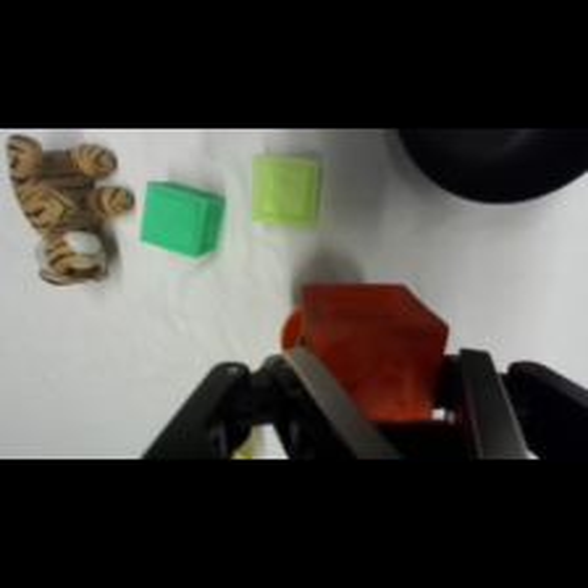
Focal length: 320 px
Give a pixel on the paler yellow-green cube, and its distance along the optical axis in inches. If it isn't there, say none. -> (x=287, y=190), 10.6 in
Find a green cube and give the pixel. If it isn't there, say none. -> (x=182, y=219)
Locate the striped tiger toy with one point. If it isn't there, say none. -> (x=66, y=203)
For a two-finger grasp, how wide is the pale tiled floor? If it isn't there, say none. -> none
